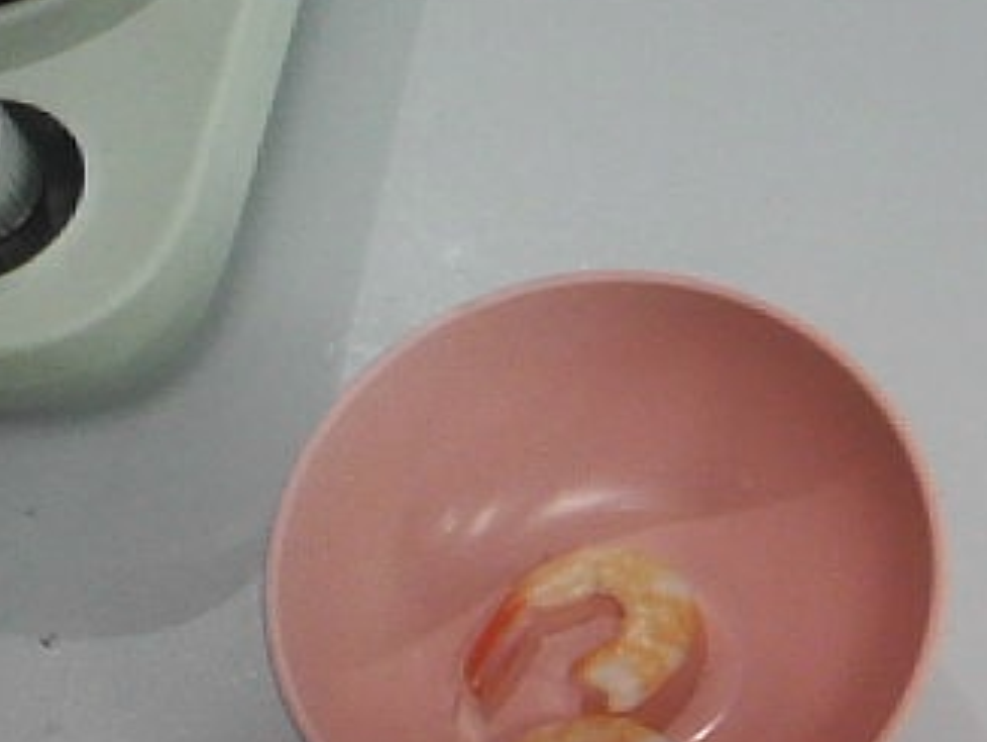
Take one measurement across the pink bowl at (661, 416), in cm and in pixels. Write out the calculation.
Actual size ≈ 13.3 cm
Edges: (267, 583), (940, 583)
Apparent size = 940 - 267 = 673 px
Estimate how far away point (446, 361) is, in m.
0.324
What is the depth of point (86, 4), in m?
0.358
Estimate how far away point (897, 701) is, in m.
0.285
